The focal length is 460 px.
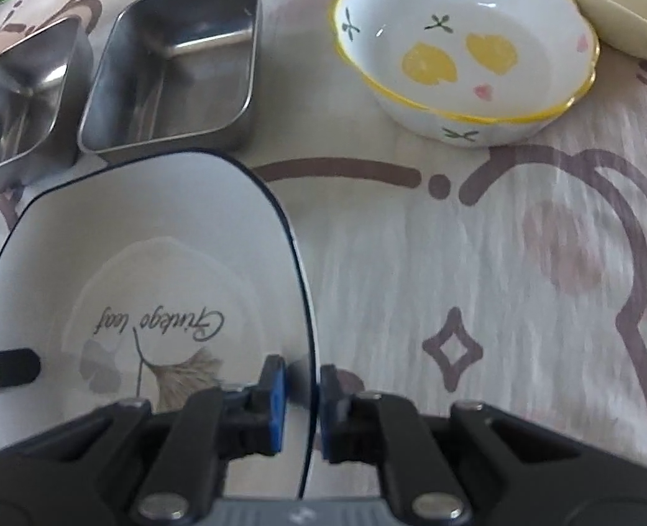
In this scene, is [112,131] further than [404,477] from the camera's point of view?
Yes

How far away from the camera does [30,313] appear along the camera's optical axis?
19.2 centimetres

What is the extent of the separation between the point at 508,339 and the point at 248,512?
0.178 metres

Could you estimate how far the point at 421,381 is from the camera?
0.672 feet

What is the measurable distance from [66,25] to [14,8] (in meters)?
0.240

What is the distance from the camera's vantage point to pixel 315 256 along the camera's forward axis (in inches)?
9.22

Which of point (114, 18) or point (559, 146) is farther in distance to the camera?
point (114, 18)

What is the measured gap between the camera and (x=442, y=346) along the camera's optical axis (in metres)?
0.209

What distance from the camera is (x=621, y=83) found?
0.239 metres

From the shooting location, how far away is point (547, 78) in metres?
0.242

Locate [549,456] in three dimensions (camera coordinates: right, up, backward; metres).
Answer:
(0.040, -0.033, -0.069)

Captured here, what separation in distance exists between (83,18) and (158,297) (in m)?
0.341

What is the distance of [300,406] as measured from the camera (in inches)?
5.20

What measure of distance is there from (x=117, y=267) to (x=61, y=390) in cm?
6.6

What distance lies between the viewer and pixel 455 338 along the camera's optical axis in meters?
0.209

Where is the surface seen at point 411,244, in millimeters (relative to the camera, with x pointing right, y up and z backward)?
(44, 9, -228)

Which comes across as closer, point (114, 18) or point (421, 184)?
point (421, 184)
